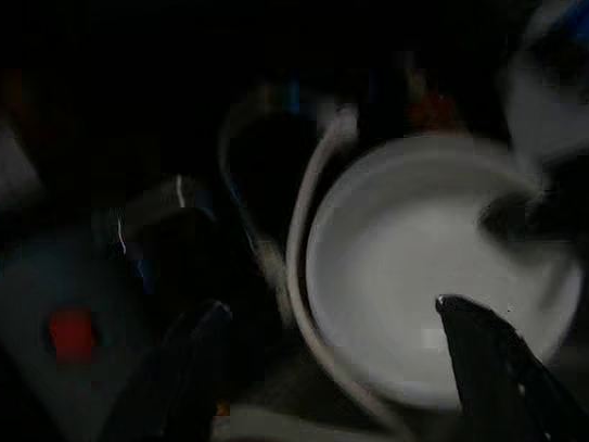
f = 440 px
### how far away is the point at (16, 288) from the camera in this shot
The depth is 0.370 m.

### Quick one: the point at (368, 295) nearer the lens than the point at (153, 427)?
No

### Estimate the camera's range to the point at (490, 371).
Roughly 0.084 m from the viewpoint.

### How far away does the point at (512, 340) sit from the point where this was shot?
The camera is 0.083 m from the point at (512, 340).

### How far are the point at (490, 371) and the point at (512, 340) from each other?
It's about 0.007 m.

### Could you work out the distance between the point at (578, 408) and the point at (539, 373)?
They're about 0.008 m apart.

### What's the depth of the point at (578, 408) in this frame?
I'd say 0.069 m.

